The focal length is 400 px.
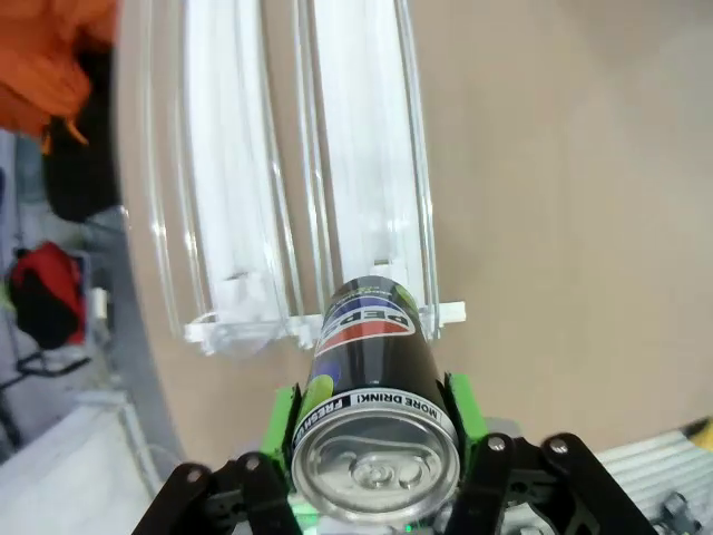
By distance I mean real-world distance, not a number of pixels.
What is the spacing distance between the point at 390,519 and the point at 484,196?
26.4 cm

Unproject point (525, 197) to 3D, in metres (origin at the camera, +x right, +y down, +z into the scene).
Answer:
(0.139, -0.063, 0.313)

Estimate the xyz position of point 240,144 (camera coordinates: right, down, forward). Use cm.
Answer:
(-9.8, -10.7, 31.5)

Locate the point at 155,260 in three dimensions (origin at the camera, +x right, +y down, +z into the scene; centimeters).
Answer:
(-18.8, -1.3, 34.5)

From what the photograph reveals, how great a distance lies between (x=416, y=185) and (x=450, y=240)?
5.3 centimetres

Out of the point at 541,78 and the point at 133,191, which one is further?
the point at 133,191

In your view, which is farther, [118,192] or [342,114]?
[118,192]

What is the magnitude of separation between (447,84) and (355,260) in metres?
0.163

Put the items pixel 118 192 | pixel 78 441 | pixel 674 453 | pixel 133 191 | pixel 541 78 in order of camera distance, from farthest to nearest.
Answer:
pixel 78 441
pixel 118 192
pixel 674 453
pixel 133 191
pixel 541 78

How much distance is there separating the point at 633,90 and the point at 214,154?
382 millimetres

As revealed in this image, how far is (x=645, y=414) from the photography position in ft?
1.121

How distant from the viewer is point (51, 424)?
1.449 m

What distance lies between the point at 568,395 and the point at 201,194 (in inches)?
15.19

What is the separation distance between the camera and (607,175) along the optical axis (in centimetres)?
30.2

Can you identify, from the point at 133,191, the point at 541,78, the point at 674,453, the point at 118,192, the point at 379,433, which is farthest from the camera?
the point at 118,192

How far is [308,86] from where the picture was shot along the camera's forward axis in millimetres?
304

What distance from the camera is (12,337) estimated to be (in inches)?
49.29

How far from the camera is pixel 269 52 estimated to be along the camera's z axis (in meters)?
0.300

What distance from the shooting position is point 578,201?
30.9 centimetres

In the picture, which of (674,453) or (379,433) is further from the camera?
(674,453)

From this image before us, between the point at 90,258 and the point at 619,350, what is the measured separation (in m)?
1.456

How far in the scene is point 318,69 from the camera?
0.986ft

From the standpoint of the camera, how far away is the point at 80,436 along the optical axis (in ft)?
3.843
